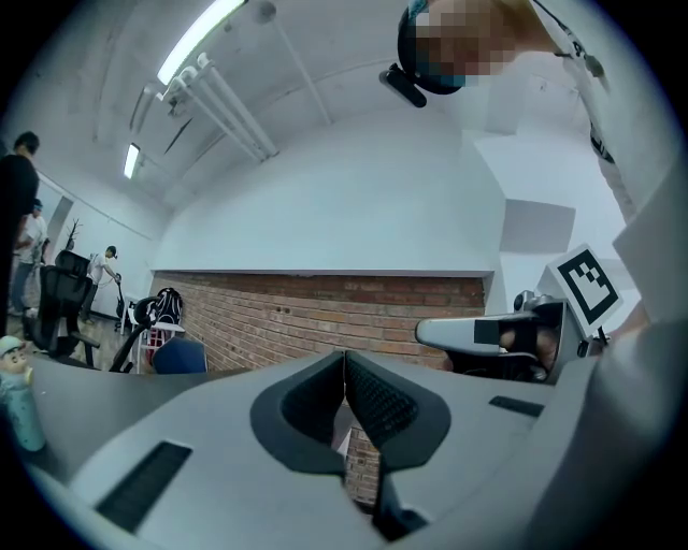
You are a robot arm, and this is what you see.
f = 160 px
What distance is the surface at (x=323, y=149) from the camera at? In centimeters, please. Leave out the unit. 123.8
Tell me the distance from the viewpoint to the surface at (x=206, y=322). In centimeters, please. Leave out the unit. 124.9
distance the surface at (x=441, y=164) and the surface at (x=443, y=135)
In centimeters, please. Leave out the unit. 39.3
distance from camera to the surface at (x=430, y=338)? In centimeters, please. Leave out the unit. 13.2
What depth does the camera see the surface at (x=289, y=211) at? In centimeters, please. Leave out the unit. 108.1
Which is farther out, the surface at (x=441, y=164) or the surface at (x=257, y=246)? surface at (x=257, y=246)
